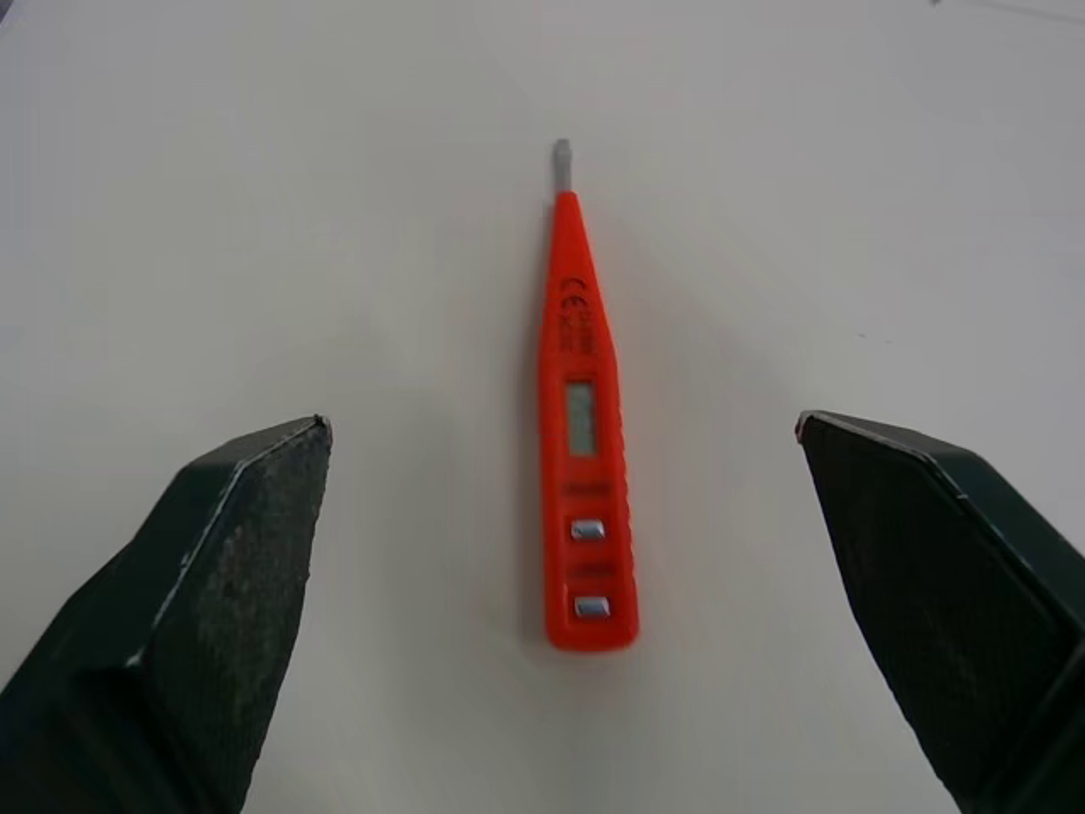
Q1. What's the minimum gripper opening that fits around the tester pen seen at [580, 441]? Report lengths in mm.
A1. 16

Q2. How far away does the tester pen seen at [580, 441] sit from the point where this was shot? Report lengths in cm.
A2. 13.5

